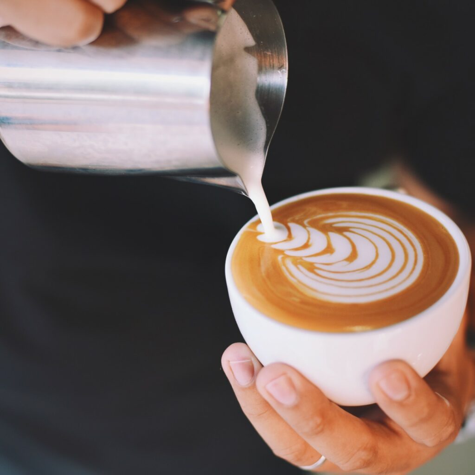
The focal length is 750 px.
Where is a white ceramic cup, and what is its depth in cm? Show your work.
Location: (360, 347)
Opposite edges: (254, 351), (465, 299)
Size in pixels = √((465 − 254)² + (351 − 299)²) = 217 px
True size ≈ 8.9 cm
Depth = focal length × true size / size in pixels = 750 × 8.9 / 217 = 30.8 cm
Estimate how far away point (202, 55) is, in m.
0.27
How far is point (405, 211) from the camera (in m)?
0.37
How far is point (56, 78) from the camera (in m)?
0.29
